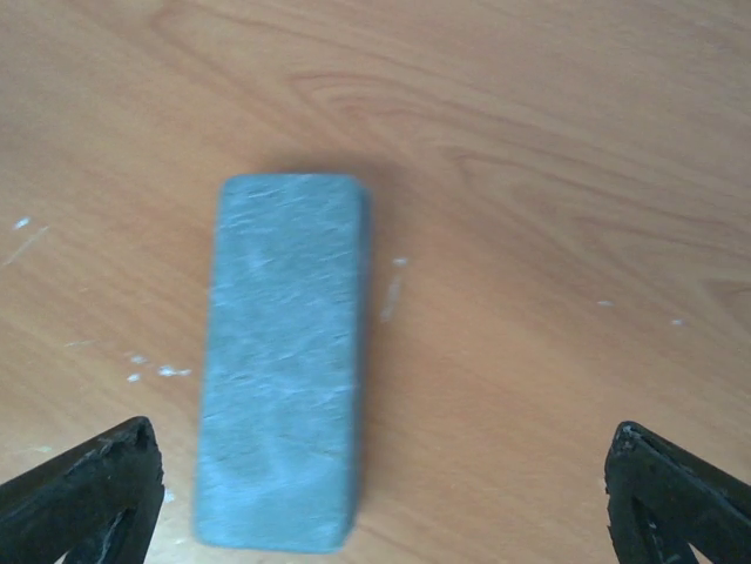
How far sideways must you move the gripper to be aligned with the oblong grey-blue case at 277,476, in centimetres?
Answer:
Left by 4.2 centimetres
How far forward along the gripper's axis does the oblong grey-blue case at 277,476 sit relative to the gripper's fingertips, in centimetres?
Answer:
Approximately 5.8 centimetres
